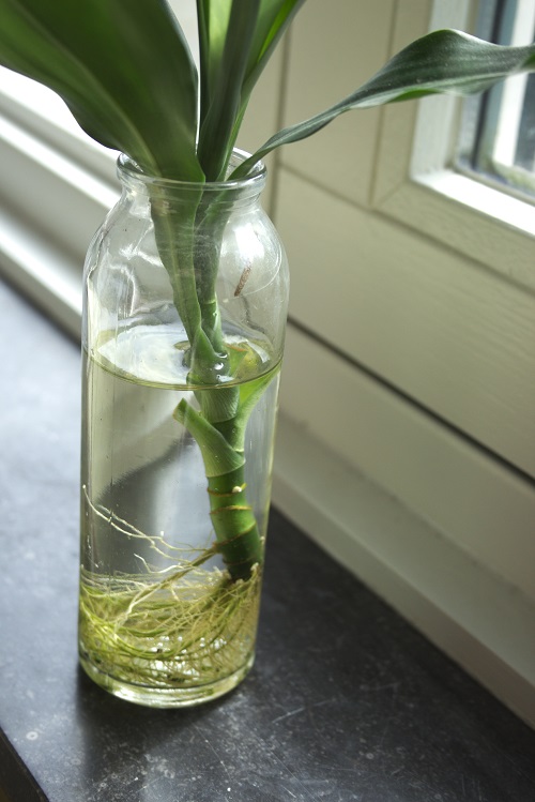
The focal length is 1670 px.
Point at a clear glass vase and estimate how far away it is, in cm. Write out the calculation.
Position in the image: (178, 434)
Opposite edges: (165, 704), (190, 185)
Span in pixels = sqrt((190 - 165)^2 + (704 - 185)^2) = 520 px
True span ≈ 19.1 cm
Distance = focal length * true span / span in pixels = 1670 * 19.1 / 520 = 61.3 cm
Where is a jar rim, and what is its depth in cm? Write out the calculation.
Position in the image: (182, 184)
Opposite edges: (118, 172), (264, 176)
Span in pixels = sqrt((264 - 118)^2 + (176 - 172)^2) = 146 px
True span ≈ 5.0 cm
Distance = focal length * true span / span in pixels = 1670 * 5.0 / 146 = 57.2 cm
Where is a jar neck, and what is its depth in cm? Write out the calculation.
Position in the image: (193, 187)
Opposite edges: (121, 182), (263, 187)
Span in pixels = sqrt((263 - 121)^2 + (187 - 182)^2) = 142 px
True span ≈ 4.9 cm
Distance = focal length * true span / span in pixels = 1670 * 4.9 / 142 = 57.6 cm
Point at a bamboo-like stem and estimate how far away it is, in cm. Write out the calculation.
Position in the image: (209, 364)
Opposite edges: (189, 191), (244, 576)
Span in pixels = sqrt((244 - 189)^2 + (576 - 191)^2) = 389 px
True span ≈ 13.9 cm
Distance = focal length * true span / span in pixels = 1670 * 13.9 / 389 = 59.7 cm
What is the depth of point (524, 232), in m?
0.653
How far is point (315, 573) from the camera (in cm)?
75.0
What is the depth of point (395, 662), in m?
0.699
